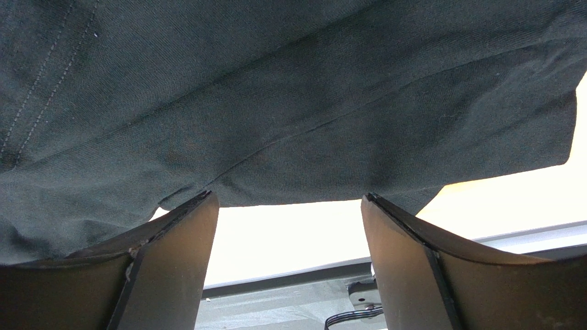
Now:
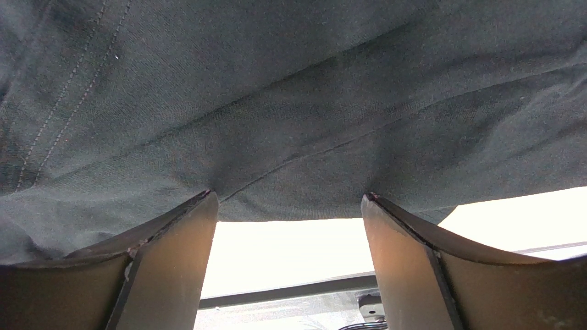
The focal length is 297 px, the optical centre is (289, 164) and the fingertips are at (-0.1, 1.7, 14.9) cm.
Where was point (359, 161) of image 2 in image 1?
[342, 142]
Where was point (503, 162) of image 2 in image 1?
[482, 141]
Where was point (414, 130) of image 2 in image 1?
[395, 109]
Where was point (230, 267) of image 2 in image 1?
[220, 257]
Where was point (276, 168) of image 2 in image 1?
[259, 150]
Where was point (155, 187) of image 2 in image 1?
[139, 171]
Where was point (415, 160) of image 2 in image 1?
[397, 140]
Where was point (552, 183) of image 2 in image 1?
[530, 161]
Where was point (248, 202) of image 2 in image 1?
[233, 185]
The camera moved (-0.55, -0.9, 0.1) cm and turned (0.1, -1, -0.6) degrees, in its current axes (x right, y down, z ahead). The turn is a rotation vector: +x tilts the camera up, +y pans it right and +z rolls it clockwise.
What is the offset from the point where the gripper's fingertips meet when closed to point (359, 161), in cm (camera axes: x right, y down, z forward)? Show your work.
Match in image 1: (342, 142)
Lens distortion: small
Corrected for the turn = (342, 142) rotated by (-0.1, 1, 0.6) degrees = (348, 143)
Parallax in y = 143 - 161 = -18 px
Pixels from centre = 143 - 164 = -21 px
Depth = (focal length * move down - pixels from centre * move ahead) / parallax = (297 * (-0.9) - (-21) * 0.1) / (-18) = (-267.3 - (-2.1)) / (-18) = -265.2 / (-18) = 14.7 cm
Right of the camera = (x - centre x) * depth / focal length = (359 - 289) * 14.7 / 297 = 3.5 cm
Down from the camera = (y - centre y) * depth / focal length = (161 - 164) * 14.7 / 297 = -0.1 cm
Offset = (right, down, depth) - fingertips = (3.5, -0.1, 14.7) - (-0.1, 1.7, 14.9) = (3.6, -1.8, -0.2) cm
Between the fingers? maybe
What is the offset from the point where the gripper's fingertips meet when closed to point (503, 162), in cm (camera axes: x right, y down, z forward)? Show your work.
Match in image 1: (482, 141)
Lens distortion: small
Corrected for the turn = (482, 141) rotated by (-0.1, 1, 0.6) degrees = (490, 143)
Parallax in y = 143 - 162 = -19 px
Pixels from centre = 143 - 164 = -21 px
Depth = (focal length * move down - pixels from centre * move ahead) / parallax = (297 * (-0.9) - (-21) * 0.1) / (-19) = (-267.3 - (-2.1)) / (-19) = -265.2 / (-19) = 14.0 cm
Right of the camera = (x - centre x) * depth / focal length = (503 - 289) * 14.0 / 297 = 10.1 cm
Down from the camera = (y - centre y) * depth / focal length = (162 - 164) * 14.0 / 297 = -0.1 cm
Offset = (right, down, depth) - fingertips = (10.1, -0.1, 14.0) - (-0.1, 1.7, 14.9) = (10.2, -1.8, -0.9) cm
Between the fingers? no
